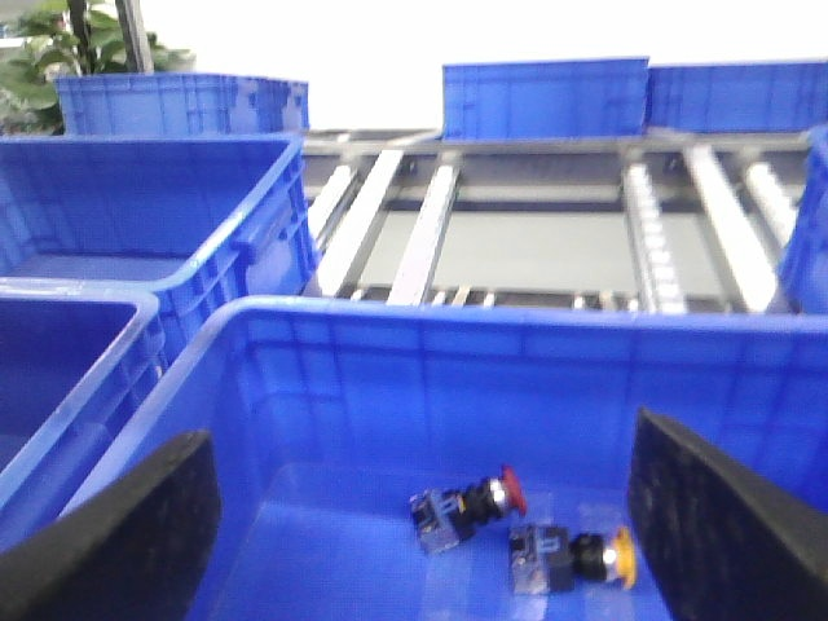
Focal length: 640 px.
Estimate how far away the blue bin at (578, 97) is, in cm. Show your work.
Physical size ≈ 42.0 cm
Edge pixels: (444, 104), (646, 96)
Size in the image = √((646 − 444)² + (104 − 96)²) = 202 px
Depth = focal length × physical size / size in the image = 640 × 42.0 / 202 = 133.1 cm
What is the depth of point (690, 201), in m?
0.964
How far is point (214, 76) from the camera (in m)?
1.499
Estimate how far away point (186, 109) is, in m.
1.531
